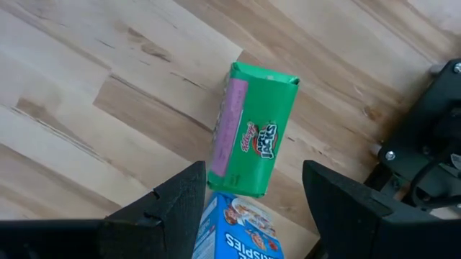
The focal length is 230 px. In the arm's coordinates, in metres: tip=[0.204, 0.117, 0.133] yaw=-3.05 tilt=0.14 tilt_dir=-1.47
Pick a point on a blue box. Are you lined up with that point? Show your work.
Blue box: at (235, 237)
Going straight down, the gripper lands at: (253, 155)
Offset right in the picture ≈ -0.010 m
Offset up in the picture ≈ -0.090 m
Picture right, in the arm's axes = (cos(yaw), sin(yaw)) = (cos(-3.05), sin(-3.05)) = (-0.996, -0.091)
Picture up, in the arm's axes = (-sin(yaw), cos(yaw)) = (0.091, -0.996)
Move = offset right × picture right + offset up × picture up = -0.010 × (-0.996, -0.091) + (-0.090) × (0.091, -0.996) = (0.002, 0.091) m
Goal = tip + move = (0.204, 0.117) + (0.002, 0.091) = (0.206, 0.208) m
Length of the move = √(0.002² + 0.091²) = 0.091 m
Lined up (within 0.02 m)? 0.091 ≥ 0.02, so no
